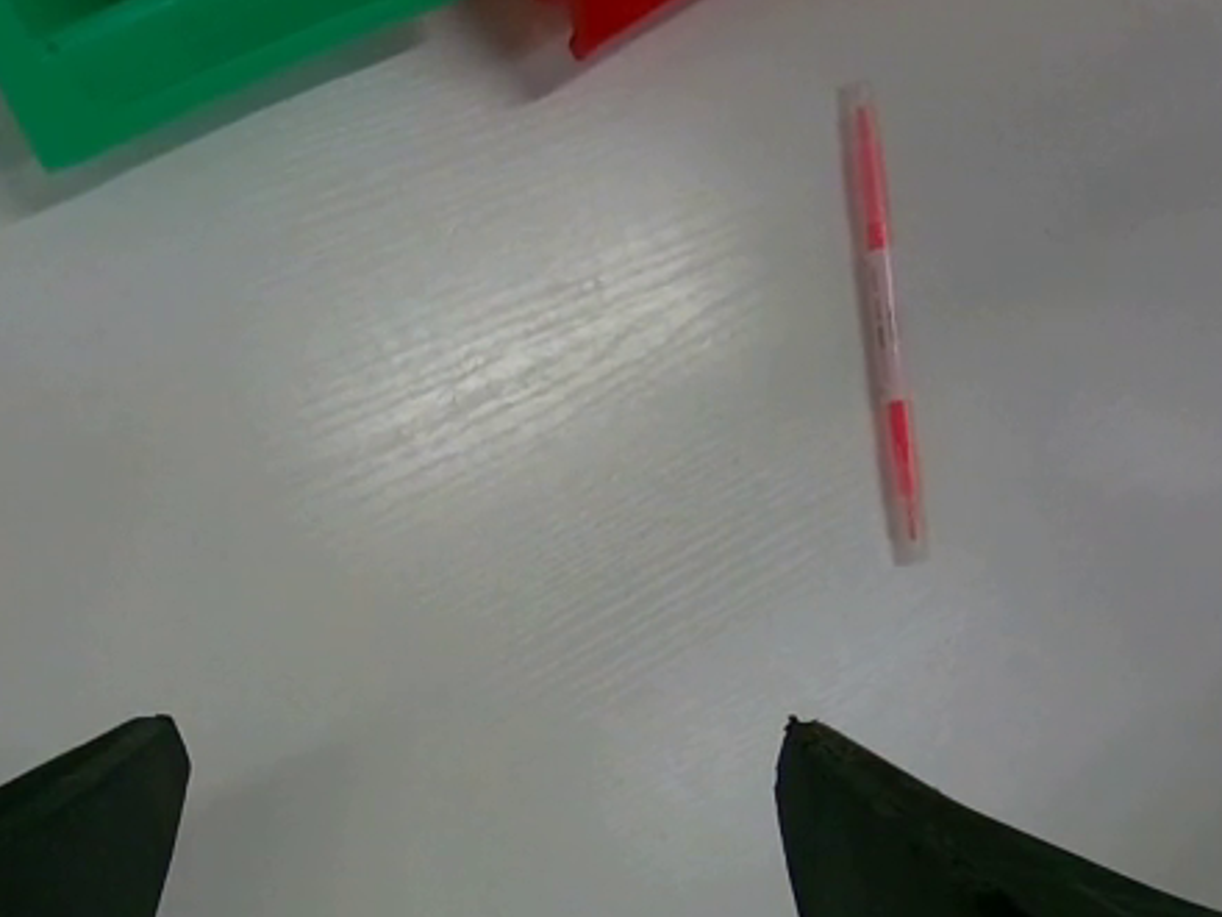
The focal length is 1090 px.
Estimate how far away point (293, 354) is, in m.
0.30
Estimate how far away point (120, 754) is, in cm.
13.1
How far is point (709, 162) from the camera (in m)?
0.33
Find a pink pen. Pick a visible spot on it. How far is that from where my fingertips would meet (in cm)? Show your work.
Where the fingertips would meet: at (469, 748), depth ≈ 14.9 cm
Pink pen: at (870, 193), depth ≈ 34.8 cm
Ahead = object depth - fingertip depth = 34.8 - 14.9 = 19.9 cm
Right of the fingertips ≈ 12.0 cm
Down from the fingertips ≈ -15.3 cm
Straight-line distance = √(ahead² + right² + down²) = √(19.9² + 12.0² + (-15.3)²) = 27.8 cm
